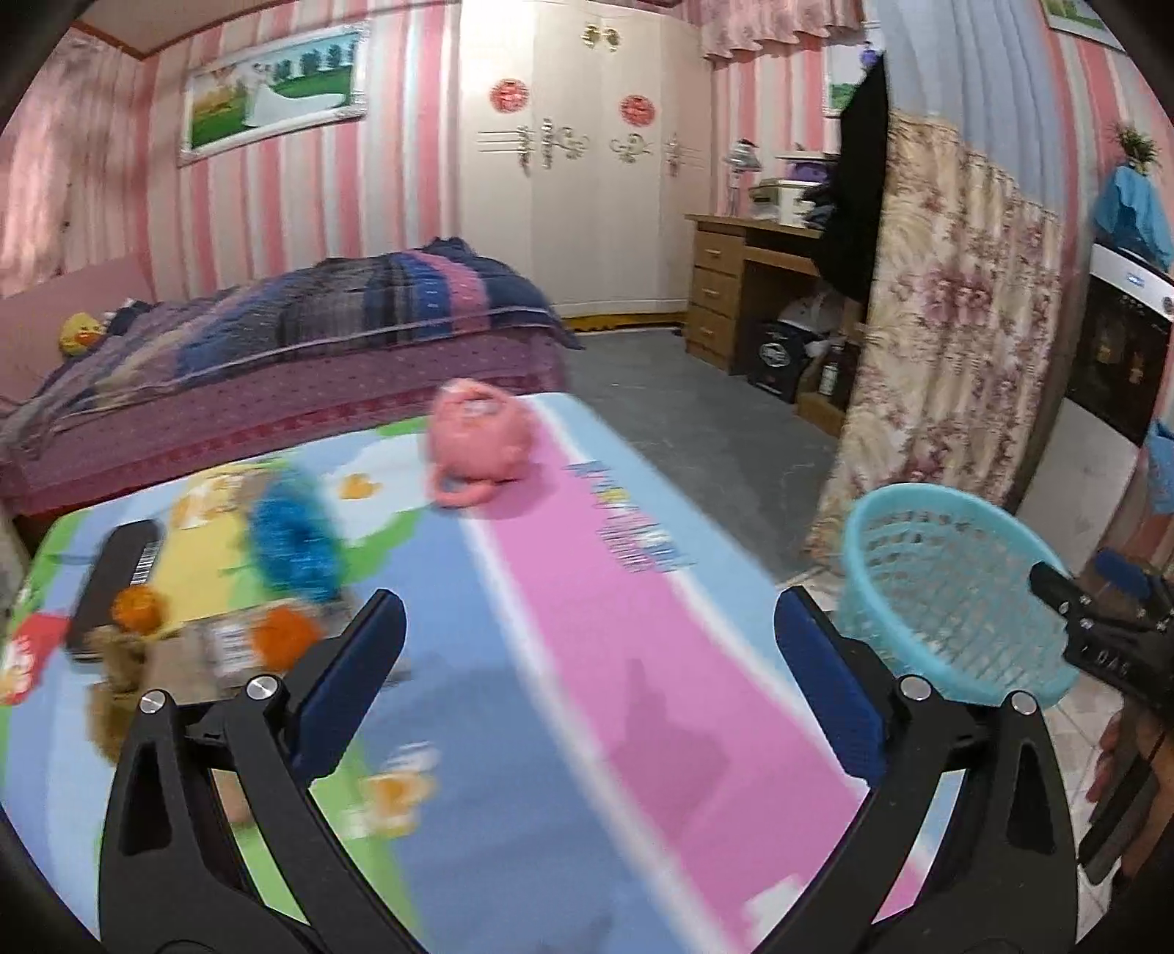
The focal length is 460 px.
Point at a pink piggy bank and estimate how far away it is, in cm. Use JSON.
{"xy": [478, 434], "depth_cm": 32.9}
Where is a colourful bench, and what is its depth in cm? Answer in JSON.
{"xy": [558, 661], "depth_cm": 22.6}
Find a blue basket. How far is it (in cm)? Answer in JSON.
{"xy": [947, 595], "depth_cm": 35.0}
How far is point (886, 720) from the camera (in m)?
0.06
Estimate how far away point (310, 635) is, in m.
0.20
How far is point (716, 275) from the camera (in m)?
1.94
